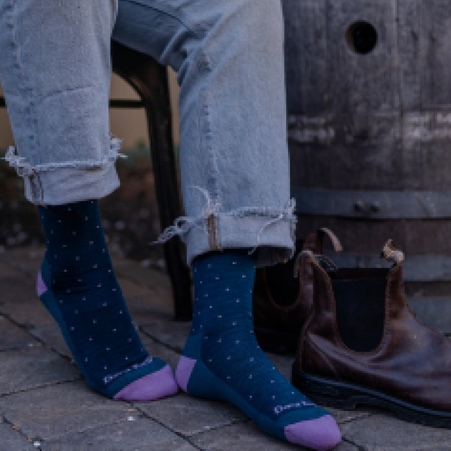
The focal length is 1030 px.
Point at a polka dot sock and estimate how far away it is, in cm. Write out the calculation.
Position in the image: (94, 307)
Edge pixels: (50, 207), (136, 399)
Apparent size = sqrt((136 - 50)^2 + (399 - 207)^2) = 210 px
True size: about 30.5 cm
Distance = focal length * true size / apparent size = 1030 * 30.5 / 210 = 149.6 cm
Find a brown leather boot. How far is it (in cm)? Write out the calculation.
Position in the image: (286, 296)
Edge pixels: (264, 349), (319, 228)
Apparent size = sqrt((319 - 264)^2 + (349 - 228)^2) = 133 px
True size: about 21.2 cm
Distance = focal length * true size / apparent size = 1030 * 21.2 / 133 = 164.2 cm
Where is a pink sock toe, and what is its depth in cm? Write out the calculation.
Position in the image: (150, 387)
Edge pixels: (114, 398), (175, 379)
Apparent size = sqrt((175 - 114)^2 + (398 - 379)^2) = 64 px
True size: about 9.0 cm
Distance = focal length * true size / apparent size = 1030 * 9.0 / 64 = 144.8 cm
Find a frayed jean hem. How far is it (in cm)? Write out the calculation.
Position in the image: (239, 233)
Edge pixels: (162, 233), (293, 233)
Apparent size = 293 - 162 = 131 px
True size: about 18.4 cm
Distance = focal length * true size / apparent size = 1030 * 18.4 / 131 = 144.7 cm
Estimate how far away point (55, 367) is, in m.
1.583
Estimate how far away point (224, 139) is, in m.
1.455
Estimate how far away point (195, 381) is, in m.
1.458
